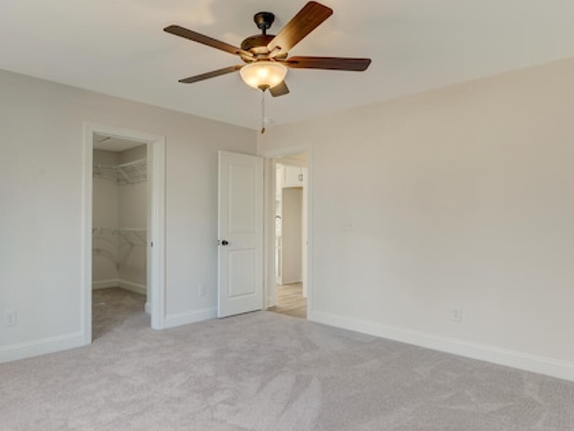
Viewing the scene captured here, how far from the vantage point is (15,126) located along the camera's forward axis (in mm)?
3220

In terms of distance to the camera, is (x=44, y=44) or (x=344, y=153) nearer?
(x=44, y=44)

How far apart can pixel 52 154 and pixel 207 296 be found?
2402mm

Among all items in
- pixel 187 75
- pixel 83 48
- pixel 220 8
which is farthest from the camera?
pixel 187 75

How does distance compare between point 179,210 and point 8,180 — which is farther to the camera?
point 179,210

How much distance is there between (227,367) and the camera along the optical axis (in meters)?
3.24

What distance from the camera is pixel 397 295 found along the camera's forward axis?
4226mm

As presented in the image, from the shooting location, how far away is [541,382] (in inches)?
127

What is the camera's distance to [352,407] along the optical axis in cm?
265

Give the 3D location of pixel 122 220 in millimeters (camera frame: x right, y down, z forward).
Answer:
(-3083, 91, 7070)

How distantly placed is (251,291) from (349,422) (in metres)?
2.92

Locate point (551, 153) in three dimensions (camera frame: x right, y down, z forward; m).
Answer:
(2.08, -0.49, 3.43)

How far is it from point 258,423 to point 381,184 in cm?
280

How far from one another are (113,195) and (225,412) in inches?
222

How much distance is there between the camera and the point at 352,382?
3.06m

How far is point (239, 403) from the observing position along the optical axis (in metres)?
2.62

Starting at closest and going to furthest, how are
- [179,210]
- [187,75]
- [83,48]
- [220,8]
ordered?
[220,8]
[83,48]
[187,75]
[179,210]

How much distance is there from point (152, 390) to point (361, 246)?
2665mm

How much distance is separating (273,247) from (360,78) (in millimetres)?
2716

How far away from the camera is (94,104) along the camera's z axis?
377 cm

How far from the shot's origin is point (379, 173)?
14.4 feet

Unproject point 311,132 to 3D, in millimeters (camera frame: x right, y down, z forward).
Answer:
(277, -1010, 4953)
